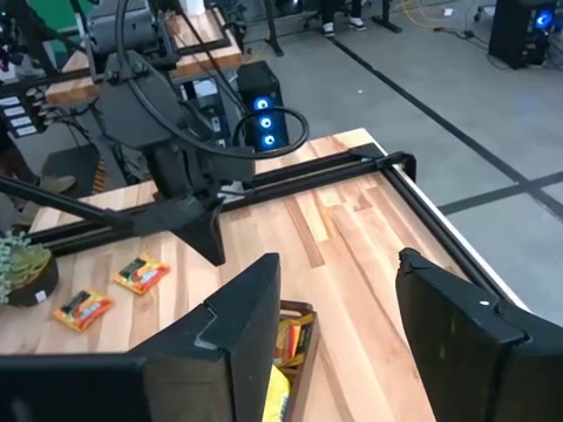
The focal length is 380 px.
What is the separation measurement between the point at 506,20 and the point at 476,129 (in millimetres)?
1386

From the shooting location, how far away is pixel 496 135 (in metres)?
2.381

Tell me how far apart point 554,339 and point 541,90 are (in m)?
3.437

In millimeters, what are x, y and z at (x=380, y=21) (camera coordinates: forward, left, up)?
(4759, -1266, 2414)

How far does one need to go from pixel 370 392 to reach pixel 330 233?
282mm

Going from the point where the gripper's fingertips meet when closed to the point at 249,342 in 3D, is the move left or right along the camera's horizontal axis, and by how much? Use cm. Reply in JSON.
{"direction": "left", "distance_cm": 2.4}

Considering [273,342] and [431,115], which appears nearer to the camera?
[273,342]

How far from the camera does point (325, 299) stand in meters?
0.558

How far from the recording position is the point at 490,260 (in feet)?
5.316

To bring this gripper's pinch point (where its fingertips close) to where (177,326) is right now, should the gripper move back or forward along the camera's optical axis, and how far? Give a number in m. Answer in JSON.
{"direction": "back", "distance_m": 0.041}

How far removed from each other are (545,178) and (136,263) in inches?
84.56

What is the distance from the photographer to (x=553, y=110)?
2.510 meters

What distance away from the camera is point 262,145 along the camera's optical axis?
2.374 metres

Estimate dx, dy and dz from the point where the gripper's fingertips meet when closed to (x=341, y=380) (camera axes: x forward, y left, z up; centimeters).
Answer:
(35.3, -5.6, -18.8)

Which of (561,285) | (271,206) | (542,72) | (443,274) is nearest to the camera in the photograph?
(443,274)

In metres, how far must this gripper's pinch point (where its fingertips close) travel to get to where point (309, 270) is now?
0.507

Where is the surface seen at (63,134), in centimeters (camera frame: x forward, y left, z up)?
(321.7, 176.1, 62.5)

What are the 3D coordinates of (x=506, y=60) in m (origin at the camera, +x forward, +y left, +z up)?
(3.209, -1.981, 1.330)

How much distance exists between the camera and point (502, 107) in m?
2.652

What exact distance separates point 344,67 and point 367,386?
3735mm

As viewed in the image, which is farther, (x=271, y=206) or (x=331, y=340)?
(x=271, y=206)

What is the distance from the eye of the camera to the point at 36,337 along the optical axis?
1.957ft

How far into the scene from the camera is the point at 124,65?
0.321m

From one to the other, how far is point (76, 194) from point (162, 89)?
2.415 meters

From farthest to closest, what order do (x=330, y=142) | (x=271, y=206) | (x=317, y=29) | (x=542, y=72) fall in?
(x=317, y=29) → (x=542, y=72) → (x=330, y=142) → (x=271, y=206)

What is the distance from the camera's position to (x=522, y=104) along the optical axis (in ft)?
8.645

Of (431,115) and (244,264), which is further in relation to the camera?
(431,115)
